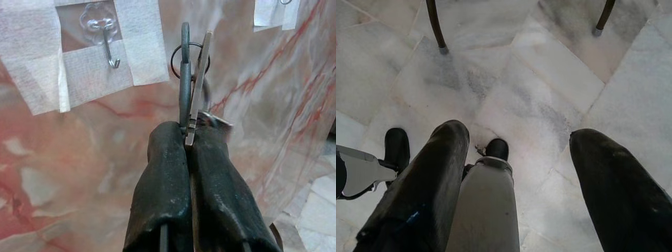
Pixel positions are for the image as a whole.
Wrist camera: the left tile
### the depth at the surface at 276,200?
22.7 inches

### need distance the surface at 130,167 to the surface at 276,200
20.8 inches

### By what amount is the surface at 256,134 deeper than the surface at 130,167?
5.4 inches

